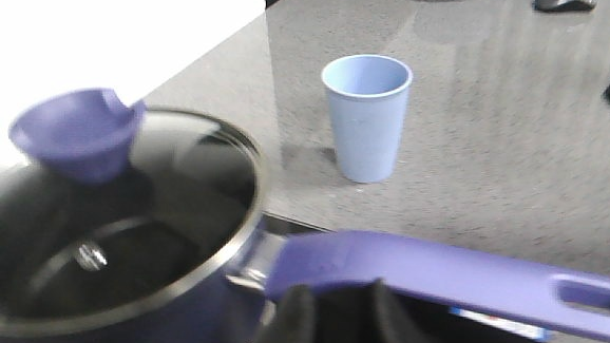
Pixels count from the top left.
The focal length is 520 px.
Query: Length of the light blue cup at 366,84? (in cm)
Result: About 12.6 centimetres.
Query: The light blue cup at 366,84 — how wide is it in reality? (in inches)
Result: About 2.7 inches.
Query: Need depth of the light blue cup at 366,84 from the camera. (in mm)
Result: About 528 millimetres.
